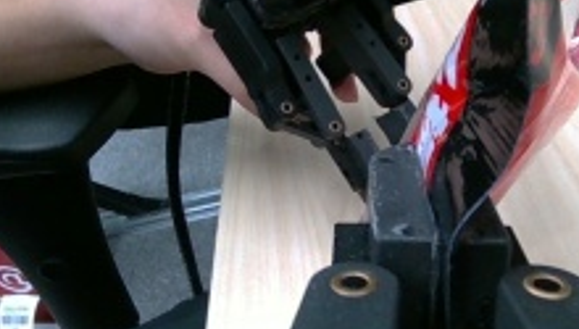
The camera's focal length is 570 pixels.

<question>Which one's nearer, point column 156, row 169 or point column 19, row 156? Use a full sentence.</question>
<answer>Of point column 156, row 169 and point column 19, row 156, the shallower in depth is point column 19, row 156.</answer>
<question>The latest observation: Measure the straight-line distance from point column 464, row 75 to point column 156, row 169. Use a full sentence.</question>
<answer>Going straight from point column 464, row 75 to point column 156, row 169 covers 147.2 cm.</answer>
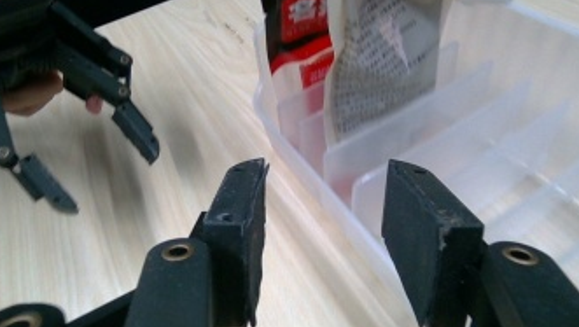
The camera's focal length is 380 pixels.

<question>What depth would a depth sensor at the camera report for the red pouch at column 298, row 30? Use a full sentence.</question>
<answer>The camera sees the red pouch at column 298, row 30 at a depth of 21.2 cm.</answer>
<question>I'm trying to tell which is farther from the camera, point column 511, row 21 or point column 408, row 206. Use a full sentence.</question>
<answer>In terms of distance to the camera, between point column 511, row 21 and point column 408, row 206 the larger belongs to point column 511, row 21.</answer>
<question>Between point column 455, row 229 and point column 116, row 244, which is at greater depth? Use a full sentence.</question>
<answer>Out of point column 455, row 229 and point column 116, row 244, the one further from the camera is point column 116, row 244.</answer>
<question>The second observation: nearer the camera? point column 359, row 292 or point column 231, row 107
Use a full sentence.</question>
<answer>Checking point column 359, row 292 against point column 231, row 107, the one with less depth is point column 359, row 292.</answer>
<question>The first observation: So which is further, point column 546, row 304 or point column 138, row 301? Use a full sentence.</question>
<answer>Comparing point column 546, row 304 with point column 138, row 301, the object at greater depth is point column 138, row 301.</answer>
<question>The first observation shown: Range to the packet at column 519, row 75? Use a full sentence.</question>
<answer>The picture puts the packet at column 519, row 75 at a depth of 7.6 cm.</answer>
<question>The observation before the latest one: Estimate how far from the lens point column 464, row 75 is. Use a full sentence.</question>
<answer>Point column 464, row 75 is at a depth of 8.6 cm.</answer>
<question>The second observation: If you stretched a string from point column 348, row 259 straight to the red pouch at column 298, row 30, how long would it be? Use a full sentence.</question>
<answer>Measured point to point, point column 348, row 259 and the red pouch at column 298, row 30 are 13.6 cm apart.</answer>
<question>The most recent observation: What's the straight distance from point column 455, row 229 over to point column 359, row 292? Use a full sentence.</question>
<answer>The distance separating point column 455, row 229 and point column 359, row 292 is roughly 15.8 cm.</answer>
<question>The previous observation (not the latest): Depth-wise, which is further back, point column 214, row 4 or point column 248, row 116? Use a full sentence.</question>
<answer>Between point column 248, row 116 and point column 214, row 4, the one that lies farther from the camera is point column 248, row 116.</answer>
